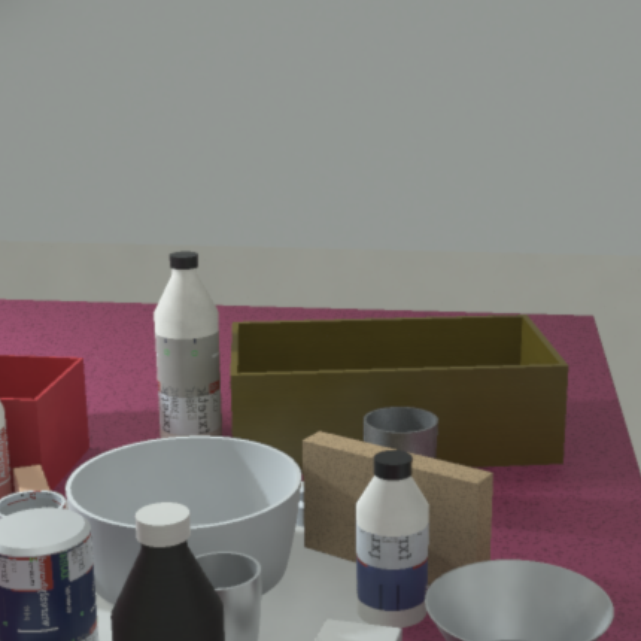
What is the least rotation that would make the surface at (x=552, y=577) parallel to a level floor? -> 60°.
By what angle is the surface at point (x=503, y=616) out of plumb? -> 31°.
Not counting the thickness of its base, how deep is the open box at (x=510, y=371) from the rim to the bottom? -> 0.10m.
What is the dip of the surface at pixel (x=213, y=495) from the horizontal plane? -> 78°.
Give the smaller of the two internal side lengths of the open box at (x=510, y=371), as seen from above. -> 0.18m.
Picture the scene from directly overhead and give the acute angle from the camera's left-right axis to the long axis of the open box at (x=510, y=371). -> 3°.
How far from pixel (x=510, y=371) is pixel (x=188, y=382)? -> 0.34m.
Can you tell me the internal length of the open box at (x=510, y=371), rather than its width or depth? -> 0.33m.
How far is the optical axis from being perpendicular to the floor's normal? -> 16°.
